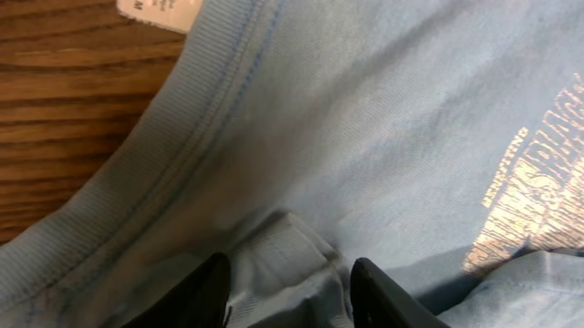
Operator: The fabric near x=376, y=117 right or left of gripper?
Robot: right
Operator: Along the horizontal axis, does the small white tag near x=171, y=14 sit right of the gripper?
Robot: no
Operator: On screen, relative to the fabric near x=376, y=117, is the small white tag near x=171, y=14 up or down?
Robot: up
